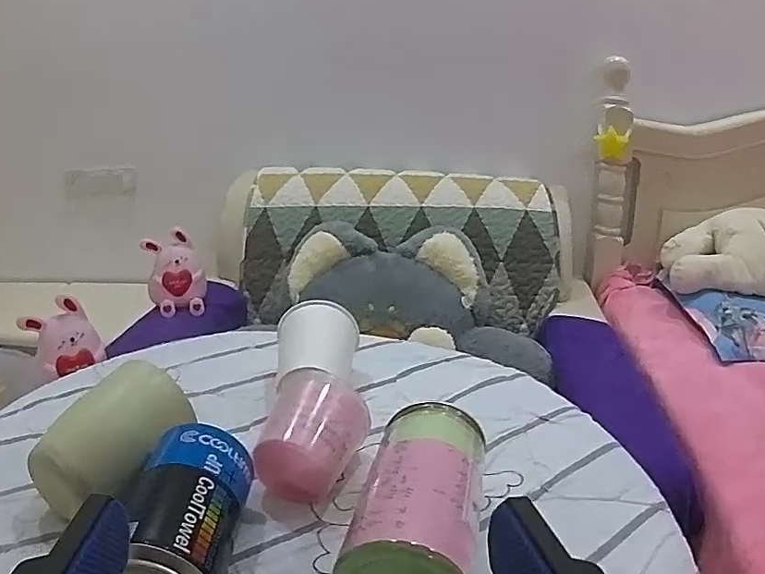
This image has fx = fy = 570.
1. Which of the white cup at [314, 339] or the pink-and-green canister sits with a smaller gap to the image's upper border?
the white cup
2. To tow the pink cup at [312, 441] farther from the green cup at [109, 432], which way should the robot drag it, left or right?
right
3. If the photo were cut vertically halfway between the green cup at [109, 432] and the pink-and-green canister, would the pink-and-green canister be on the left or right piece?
right
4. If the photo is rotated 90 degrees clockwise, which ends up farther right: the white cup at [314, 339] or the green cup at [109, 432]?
the white cup
